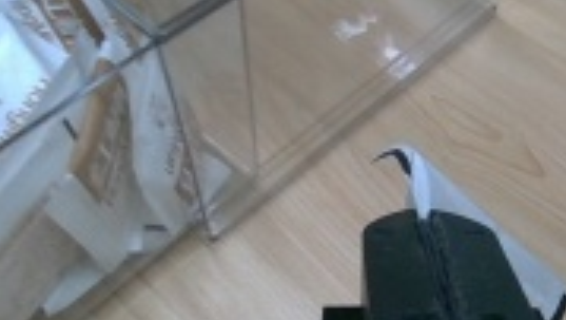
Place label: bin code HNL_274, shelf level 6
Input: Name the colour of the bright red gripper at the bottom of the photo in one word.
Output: Black
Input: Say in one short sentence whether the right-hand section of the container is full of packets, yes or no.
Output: No, the right-hand section looks empty.
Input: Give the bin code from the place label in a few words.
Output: Bin code HNL_274
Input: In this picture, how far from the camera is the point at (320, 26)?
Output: 25 cm or so.
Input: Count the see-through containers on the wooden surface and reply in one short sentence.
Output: There is one see-through container.
